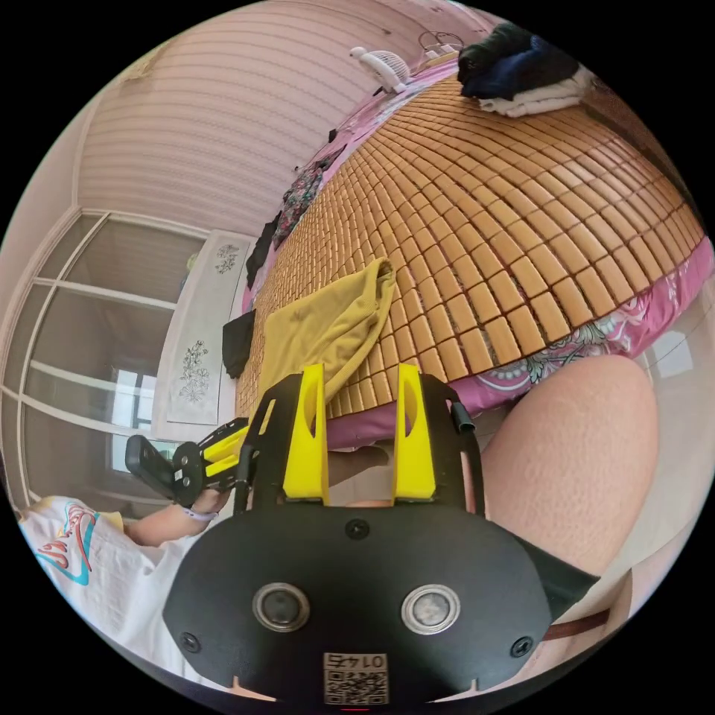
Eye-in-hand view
- the surface at <237, 259> depth (from camera): 150.2 centimeters
- range delta the surface at <195, 325> minus the surface at <261, 302>: 21.7 centimeters
- which nearer the surface at <243, 388> vs the surface at <526, 266>: The surface at <526, 266>
- depth reading for the surface at <421, 186>: 23.7 centimeters
- straight-line distance the surface at <195, 325> to the surface at <526, 266>: 161.8 centimeters
- the surface at <381, 339> depth: 25.8 centimeters
